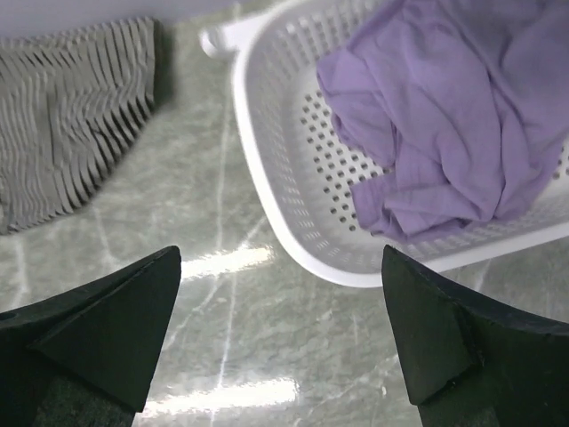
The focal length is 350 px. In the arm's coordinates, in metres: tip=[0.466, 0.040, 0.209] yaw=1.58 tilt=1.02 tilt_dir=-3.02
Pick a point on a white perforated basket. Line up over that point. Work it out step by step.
White perforated basket: at (267, 160)
Spot straight below the gripper: (313, 256)
Offset right in the image ~ -0.039 m
Offset up in the image ~ 0.077 m
Image right, in the arm's axes = (cos(yaw), sin(yaw)) = (cos(1.58), sin(1.58)) = (-0.009, 1.000)
Image up, in the arm's axes = (-sin(yaw), cos(yaw)) = (-1.000, -0.009)
Move = offset right * image right + offset up * image up = -0.039 * (-0.009, 1.000) + 0.077 * (-1.000, -0.009) = (-0.077, -0.040) m
Goal = tip + move = (0.466, 0.040) + (-0.077, -0.040) = (0.389, 0.000) m
Length of the move = sqrt((-0.077)**2 + (-0.040)**2) = 0.087 m
Lined up before the move (within 0.02 m)? 0.087 >= 0.02, so no
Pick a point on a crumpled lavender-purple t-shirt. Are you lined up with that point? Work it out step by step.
Crumpled lavender-purple t-shirt: at (444, 133)
Spot straight below the gripper: (313, 256)
Offset right in the image ~ 0.103 m
Offset up in the image ~ 0.097 m
Image right, in the arm's axes = (cos(yaw), sin(yaw)) = (cos(1.58), sin(1.58)) = (-0.009, 1.000)
Image up, in the arm's axes = (-sin(yaw), cos(yaw)) = (-1.000, -0.009)
Move = offset right * image right + offset up * image up = 0.103 * (-0.009, 1.000) + 0.097 * (-1.000, -0.009) = (-0.098, 0.102) m
Goal = tip + move = (0.466, 0.040) + (-0.098, 0.102) = (0.368, 0.142) m
Length of the move = sqrt((-0.098)**2 + 0.102**2) = 0.141 m
Lined up (within 0.02 m)? 0.141 >= 0.02, so no
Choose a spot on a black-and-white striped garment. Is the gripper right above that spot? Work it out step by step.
Black-and-white striped garment: at (71, 133)
Spot straight below the gripper: (313, 256)
Offset right in the image ~ -0.271 m
Offset up in the image ~ 0.131 m
Image right, in the arm's axes = (cos(yaw), sin(yaw)) = (cos(1.58), sin(1.58)) = (-0.009, 1.000)
Image up, in the arm's axes = (-sin(yaw), cos(yaw)) = (-1.000, -0.009)
Move = offset right * image right + offset up * image up = -0.271 * (-0.009, 1.000) + 0.131 * (-1.000, -0.009) = (-0.129, -0.272) m
Goal = tip + move = (0.466, 0.040) + (-0.129, -0.272) = (0.337, -0.232) m
Length of the move = sqrt((-0.129)**2 + (-0.272)**2) = 0.301 m
Lined up (within 0.02 m)? 0.301 >= 0.02, so no
